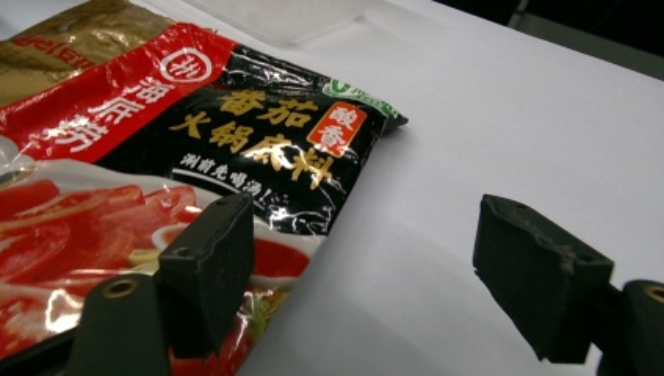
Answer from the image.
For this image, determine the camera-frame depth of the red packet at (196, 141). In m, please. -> ~0.149m.
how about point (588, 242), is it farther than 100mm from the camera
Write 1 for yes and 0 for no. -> 1
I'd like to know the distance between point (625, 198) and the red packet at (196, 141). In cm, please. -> ~24.2cm.
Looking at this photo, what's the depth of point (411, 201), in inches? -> ~7.0in.
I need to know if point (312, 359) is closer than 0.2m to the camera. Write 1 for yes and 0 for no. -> 1
